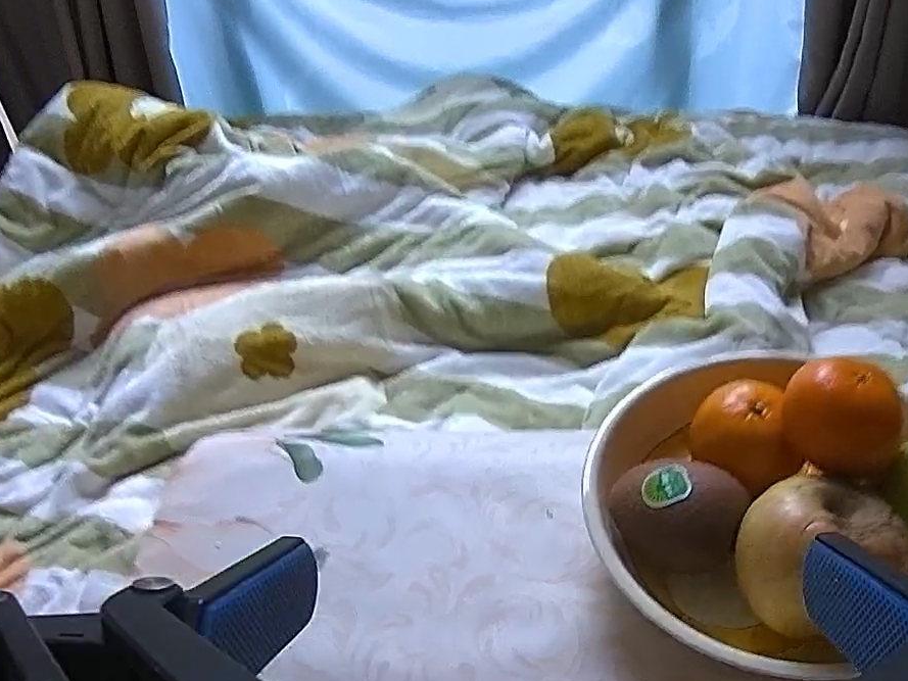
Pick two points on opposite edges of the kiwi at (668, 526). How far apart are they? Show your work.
Physical size ≈ 4.8 cm
Edge pixels: (655, 566), (692, 461)
Size in the image = √((692 - 655)² + (566 - 461)²) = 111 px
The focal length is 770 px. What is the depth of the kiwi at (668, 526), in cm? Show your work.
Depth = focal length × physical size / size in the image = 770 × 4.8 / 111 = 33.3 cm
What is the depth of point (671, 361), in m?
0.652
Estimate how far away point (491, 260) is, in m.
0.818
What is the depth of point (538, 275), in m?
0.782
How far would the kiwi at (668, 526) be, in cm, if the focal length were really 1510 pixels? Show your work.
Depth = focal length × physical size / size in the image = 1510 × 4.8 / 111 = 65.3 cm
